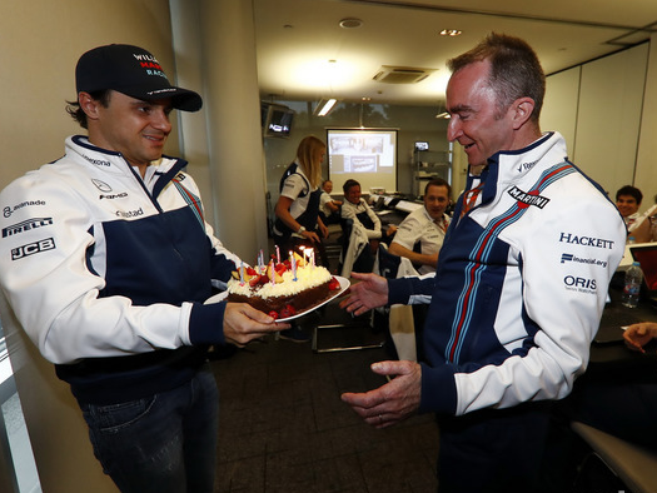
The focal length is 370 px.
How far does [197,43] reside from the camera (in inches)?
157

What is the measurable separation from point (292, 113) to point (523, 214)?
9.54 m

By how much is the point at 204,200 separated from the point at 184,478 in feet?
10.3

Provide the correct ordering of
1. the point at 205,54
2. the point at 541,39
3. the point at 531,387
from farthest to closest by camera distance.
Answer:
the point at 541,39, the point at 205,54, the point at 531,387

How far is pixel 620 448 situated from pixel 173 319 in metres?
1.77

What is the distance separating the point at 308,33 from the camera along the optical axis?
209 inches

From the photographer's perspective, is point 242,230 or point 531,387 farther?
point 242,230

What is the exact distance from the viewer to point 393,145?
1131 centimetres

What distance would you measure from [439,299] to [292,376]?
240 centimetres

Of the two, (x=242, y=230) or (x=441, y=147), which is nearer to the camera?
(x=242, y=230)

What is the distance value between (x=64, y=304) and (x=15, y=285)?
12cm

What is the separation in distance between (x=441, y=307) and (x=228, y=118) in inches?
139

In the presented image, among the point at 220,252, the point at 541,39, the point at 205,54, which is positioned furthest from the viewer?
the point at 541,39

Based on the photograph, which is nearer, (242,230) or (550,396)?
(550,396)

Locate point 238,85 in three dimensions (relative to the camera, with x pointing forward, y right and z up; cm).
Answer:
(395, -93, 173)

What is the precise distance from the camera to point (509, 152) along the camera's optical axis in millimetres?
1067

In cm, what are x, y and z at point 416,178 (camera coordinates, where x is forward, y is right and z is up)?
(1154, 293, 224)

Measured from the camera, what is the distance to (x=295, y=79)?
26.6 feet

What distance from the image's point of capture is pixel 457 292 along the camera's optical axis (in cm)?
110

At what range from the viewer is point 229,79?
3.91 meters

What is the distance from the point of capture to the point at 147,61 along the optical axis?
4.13 feet

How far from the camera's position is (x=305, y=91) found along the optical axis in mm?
9365

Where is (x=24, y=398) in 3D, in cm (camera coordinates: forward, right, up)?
(132, -98, -49)
